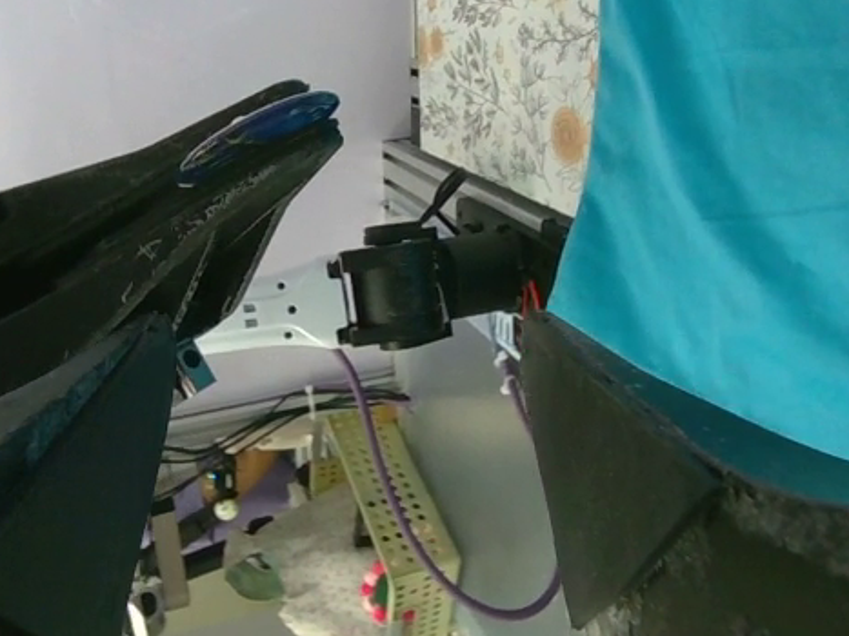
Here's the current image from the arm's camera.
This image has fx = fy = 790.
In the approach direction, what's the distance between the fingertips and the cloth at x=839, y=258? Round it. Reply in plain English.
In the gripper's forward direction, the gap from the tips to the cloth at x=839, y=258 measures 0.12 m.
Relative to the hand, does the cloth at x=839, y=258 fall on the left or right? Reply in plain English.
With respect to the fingers, the cloth at x=839, y=258 is located on the right.
